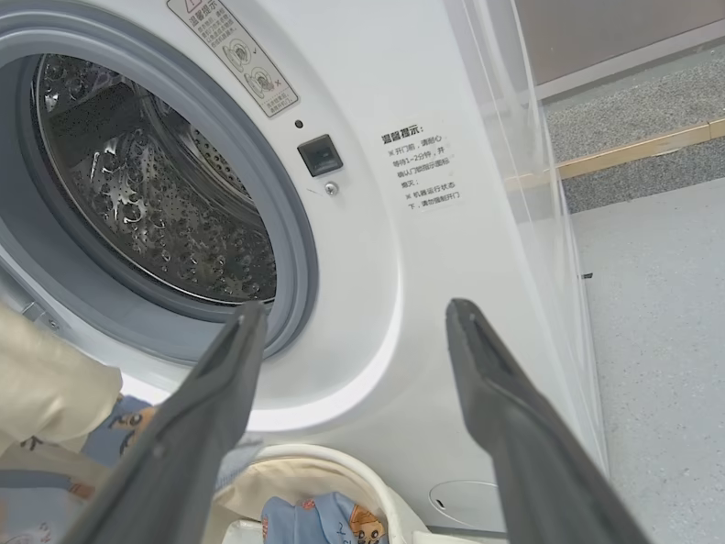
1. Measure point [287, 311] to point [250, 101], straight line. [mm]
My estimate is 178 millimeters.
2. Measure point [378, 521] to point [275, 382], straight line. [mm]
My estimate is 174 millimeters.
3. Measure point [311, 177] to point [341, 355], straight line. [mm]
My estimate is 180 millimeters.
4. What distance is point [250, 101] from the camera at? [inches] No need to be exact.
That's 11 inches.
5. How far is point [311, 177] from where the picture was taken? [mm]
About 292 millimeters from the camera.
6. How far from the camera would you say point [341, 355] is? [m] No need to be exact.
I'd estimate 0.41 meters.
